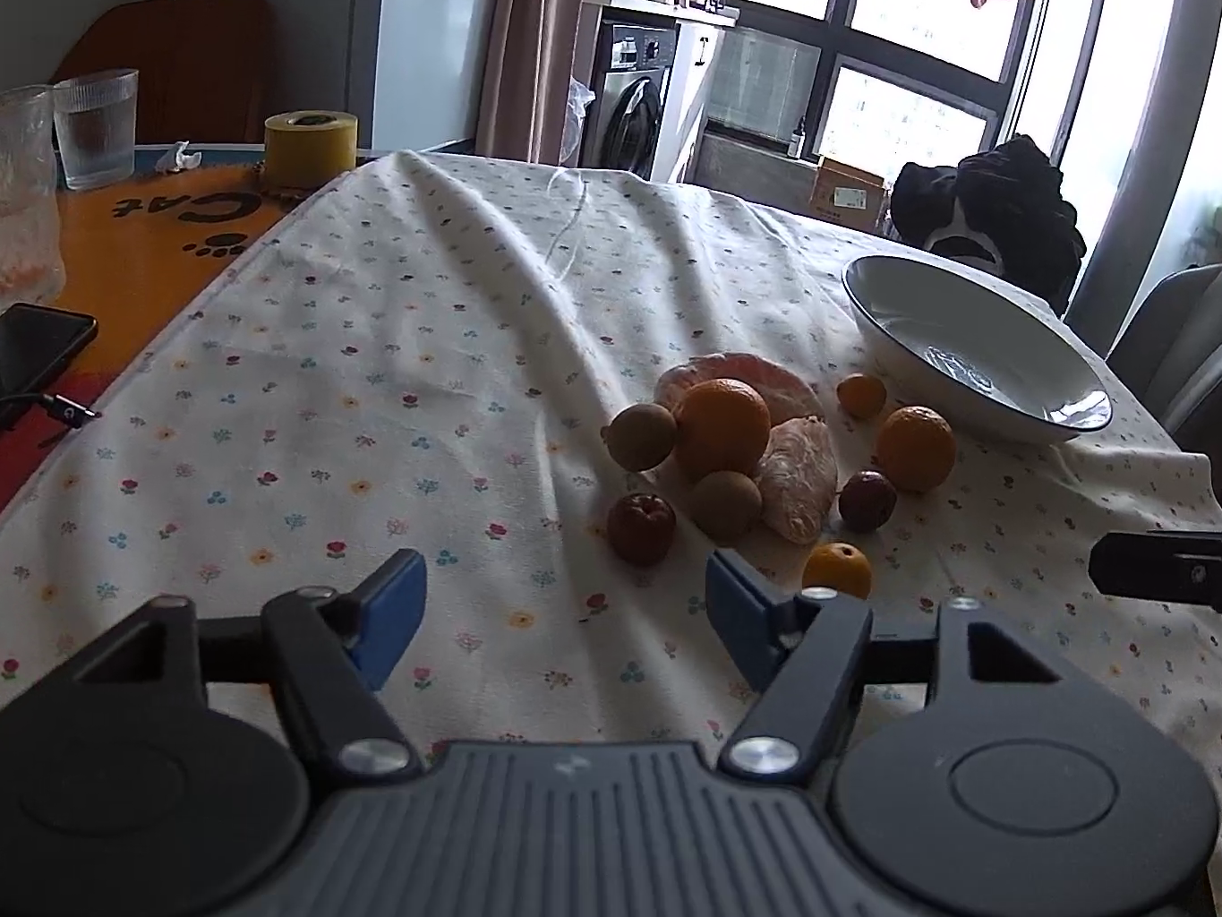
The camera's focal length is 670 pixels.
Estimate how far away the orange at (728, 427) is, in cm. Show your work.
Actual size ≈ 3.8 cm
Opposite edges: (676, 433), (769, 423)
Size in pixels = √((769 − 676)² + (433 − 423)²) = 94 px
Depth = focal length × actual size / size in pixels = 670 × 3.8 / 94 = 27.1 cm
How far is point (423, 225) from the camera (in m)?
0.441
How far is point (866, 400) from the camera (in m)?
0.322
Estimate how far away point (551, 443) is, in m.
0.274
